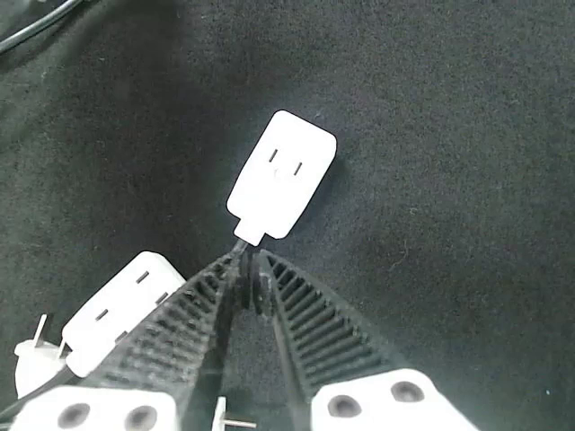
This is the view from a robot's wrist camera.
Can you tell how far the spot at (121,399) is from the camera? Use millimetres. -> Approx. 73 millimetres
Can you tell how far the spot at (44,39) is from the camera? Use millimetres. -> Approx. 215 millimetres
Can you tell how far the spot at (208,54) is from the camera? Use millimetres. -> Approx. 205 millimetres
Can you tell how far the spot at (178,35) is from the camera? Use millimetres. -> Approx. 208 millimetres
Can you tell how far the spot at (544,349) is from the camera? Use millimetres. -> Approx. 165 millimetres
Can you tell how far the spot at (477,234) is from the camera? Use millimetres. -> Approx. 176 millimetres
